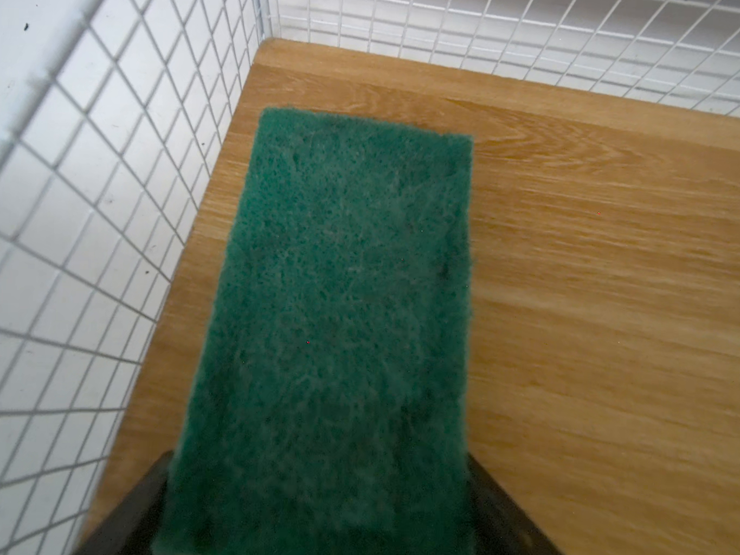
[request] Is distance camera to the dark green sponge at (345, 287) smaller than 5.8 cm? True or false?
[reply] False.
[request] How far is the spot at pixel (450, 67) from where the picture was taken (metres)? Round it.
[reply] In this image, the depth of the spot at pixel (450, 67) is roughly 0.16 m.
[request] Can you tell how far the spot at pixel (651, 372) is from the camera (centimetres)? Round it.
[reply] The estimated depth of the spot at pixel (651, 372) from the camera is 13 cm.
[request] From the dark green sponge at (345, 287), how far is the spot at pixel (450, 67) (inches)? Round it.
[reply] The real-world distance between the dark green sponge at (345, 287) and the spot at pixel (450, 67) is approximately 4 in.
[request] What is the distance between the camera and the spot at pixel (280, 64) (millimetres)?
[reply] The spot at pixel (280, 64) appears at a camera distance of 146 mm.
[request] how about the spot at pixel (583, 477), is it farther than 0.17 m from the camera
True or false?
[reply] False.
